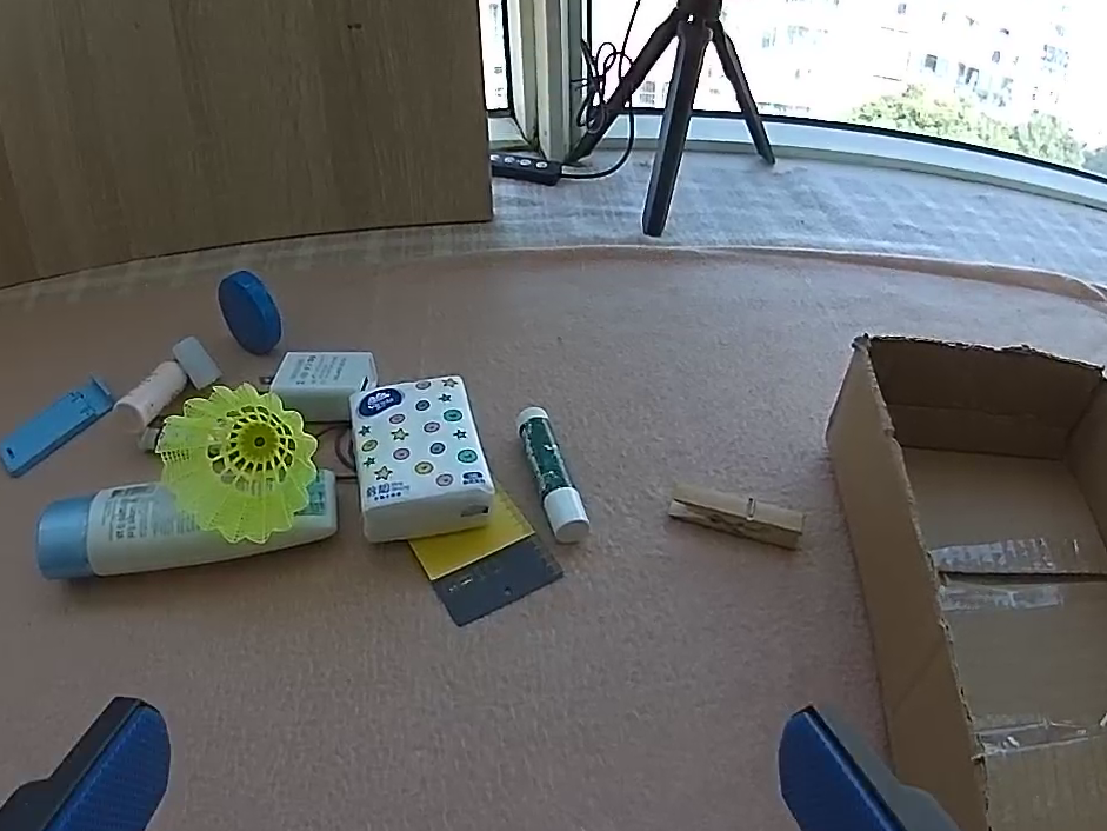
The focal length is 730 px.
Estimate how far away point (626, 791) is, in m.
0.236
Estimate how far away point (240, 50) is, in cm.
41.2
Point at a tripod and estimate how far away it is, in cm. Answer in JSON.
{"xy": [692, 22], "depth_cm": 41.3}
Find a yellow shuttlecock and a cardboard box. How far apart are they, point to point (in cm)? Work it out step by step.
Yellow shuttlecock: at (234, 452), depth ~ 28.2 cm
Cardboard box: at (1071, 686), depth ~ 22.7 cm
Offset in the image plane ~ 37.0 cm
Depth offset = 28.2 - 22.7 = 5.5 cm
Total distance = sqrt(offset in the image plane**2 + depth offset**2) = sqrt(37.0**2 + 5.5**2) = 37.4 cm
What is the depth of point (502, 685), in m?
0.267
